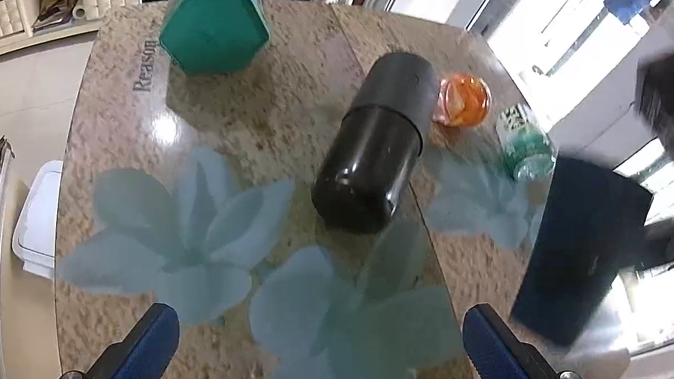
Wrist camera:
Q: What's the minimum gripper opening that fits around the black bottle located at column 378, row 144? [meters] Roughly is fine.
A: Around 0.07m across.
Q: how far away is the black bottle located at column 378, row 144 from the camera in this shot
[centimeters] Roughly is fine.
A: Estimated at 25cm.
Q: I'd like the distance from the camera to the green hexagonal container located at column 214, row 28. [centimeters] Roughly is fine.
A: It's 28cm away.
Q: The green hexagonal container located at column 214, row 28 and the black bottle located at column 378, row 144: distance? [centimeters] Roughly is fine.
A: Roughly 19cm.
